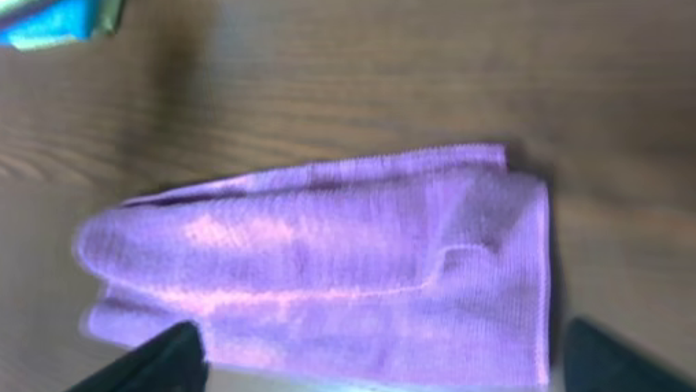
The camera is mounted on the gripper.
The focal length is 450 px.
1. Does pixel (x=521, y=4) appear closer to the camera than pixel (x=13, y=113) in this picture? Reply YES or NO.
YES
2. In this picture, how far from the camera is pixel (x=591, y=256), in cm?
20.3 cm
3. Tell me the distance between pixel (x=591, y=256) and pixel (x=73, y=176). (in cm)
41.3 cm
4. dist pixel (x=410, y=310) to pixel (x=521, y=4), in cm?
17.9 cm
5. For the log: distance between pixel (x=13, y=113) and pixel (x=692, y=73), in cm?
57.7 cm
